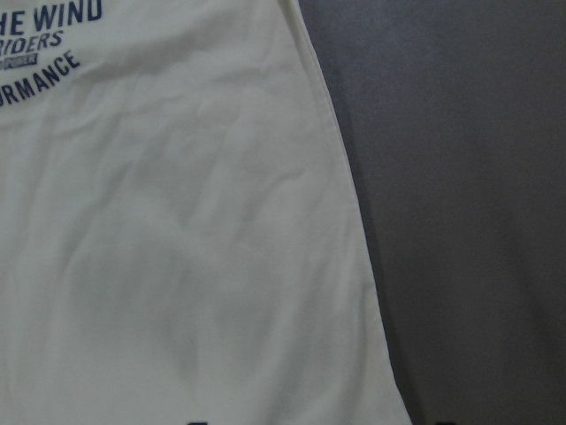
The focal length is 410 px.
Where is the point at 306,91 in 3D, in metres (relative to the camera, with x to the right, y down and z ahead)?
(0.011, -0.061, 0.209)

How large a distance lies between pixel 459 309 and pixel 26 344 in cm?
20.0

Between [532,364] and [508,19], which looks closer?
[532,364]

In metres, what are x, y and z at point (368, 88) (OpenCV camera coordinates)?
(0.043, -0.062, 0.207)

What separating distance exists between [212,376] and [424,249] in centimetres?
11.2

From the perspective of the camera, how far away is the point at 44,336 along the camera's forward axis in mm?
192

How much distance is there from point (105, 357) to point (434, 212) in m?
0.167

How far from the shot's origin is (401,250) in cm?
18.9

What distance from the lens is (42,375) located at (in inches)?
7.40

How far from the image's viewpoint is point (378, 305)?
0.183 meters

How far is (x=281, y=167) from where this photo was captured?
20.2 centimetres

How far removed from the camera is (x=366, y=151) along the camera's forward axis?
201mm

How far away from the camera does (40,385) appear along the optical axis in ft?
0.614

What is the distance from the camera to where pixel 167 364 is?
0.185m

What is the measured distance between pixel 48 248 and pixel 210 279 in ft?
0.269

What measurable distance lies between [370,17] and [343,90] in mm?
44

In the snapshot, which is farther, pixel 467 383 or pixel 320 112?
pixel 320 112

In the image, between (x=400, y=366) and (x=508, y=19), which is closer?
(x=400, y=366)

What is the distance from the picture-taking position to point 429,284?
185mm

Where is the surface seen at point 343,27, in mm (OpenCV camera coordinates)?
(31, -97, 215)

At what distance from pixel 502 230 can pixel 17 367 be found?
9.19 inches
